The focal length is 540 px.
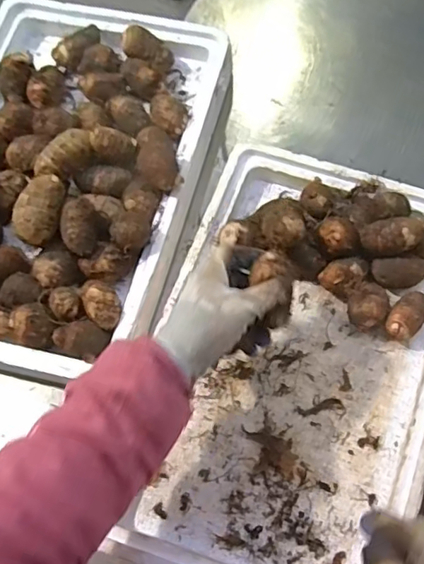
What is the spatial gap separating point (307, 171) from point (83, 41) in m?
0.34

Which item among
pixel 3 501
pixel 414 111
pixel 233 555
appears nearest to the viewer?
pixel 3 501

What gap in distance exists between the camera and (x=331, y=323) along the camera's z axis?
579mm

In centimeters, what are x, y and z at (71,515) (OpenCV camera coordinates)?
(-9.1, 15.6, 34.7)

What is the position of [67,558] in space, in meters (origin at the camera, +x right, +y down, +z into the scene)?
(-0.094, 0.183, 0.341)

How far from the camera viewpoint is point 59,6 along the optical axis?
800 millimetres

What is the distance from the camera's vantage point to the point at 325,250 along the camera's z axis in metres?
0.57

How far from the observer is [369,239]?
0.56 m

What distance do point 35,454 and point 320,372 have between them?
0.994 ft

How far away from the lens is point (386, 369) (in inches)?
21.65

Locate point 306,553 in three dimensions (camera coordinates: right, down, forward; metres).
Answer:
(0.090, 0.260, 0.471)

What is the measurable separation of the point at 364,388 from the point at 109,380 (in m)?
0.28

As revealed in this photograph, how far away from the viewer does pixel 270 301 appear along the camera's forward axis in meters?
0.46

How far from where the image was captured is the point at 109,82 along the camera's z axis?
0.71m

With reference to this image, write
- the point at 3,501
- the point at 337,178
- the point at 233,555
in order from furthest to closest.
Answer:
the point at 337,178 → the point at 233,555 → the point at 3,501

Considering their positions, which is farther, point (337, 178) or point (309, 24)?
point (309, 24)

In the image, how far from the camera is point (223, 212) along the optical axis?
0.63m

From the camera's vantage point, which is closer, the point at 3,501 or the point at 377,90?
the point at 3,501

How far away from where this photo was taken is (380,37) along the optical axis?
2.541ft

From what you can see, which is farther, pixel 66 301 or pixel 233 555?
pixel 66 301

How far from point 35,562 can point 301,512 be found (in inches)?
10.15

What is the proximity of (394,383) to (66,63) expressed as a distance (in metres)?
0.57

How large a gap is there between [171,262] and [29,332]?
6.72 inches
